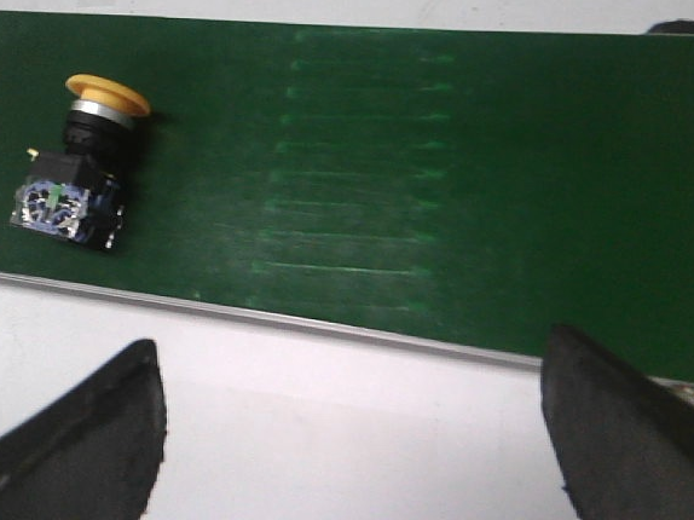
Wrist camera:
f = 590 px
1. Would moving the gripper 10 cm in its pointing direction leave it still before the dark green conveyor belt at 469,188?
Yes.
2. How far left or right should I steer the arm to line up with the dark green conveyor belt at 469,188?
2.0 in to the right, approximately.
